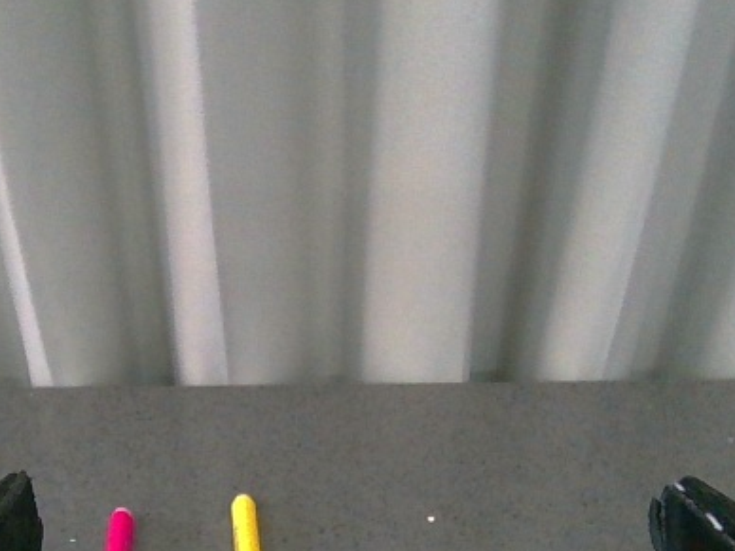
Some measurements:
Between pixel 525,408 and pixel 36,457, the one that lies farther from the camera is pixel 525,408.
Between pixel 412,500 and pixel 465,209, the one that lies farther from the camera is pixel 465,209.
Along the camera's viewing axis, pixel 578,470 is 56.4 cm out.
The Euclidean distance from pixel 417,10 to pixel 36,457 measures 42.5 cm.
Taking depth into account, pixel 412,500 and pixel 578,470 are 13.1 cm apart.
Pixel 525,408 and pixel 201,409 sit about 26.6 cm from each other.
